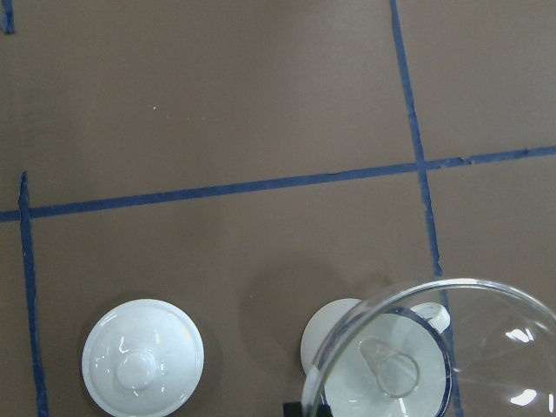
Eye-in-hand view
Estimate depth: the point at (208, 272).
16.2 in
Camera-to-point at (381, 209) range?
17.7 in
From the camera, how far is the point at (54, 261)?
15.4 in
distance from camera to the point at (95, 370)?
14.6 in
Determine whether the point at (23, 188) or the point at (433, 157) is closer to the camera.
the point at (23, 188)
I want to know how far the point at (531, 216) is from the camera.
18.7 in
